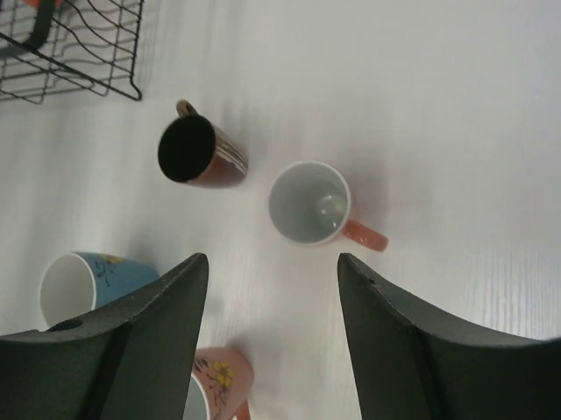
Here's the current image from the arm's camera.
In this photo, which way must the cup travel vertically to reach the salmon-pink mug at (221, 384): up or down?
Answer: down
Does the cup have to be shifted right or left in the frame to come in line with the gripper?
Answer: right
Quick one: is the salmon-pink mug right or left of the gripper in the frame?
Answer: left
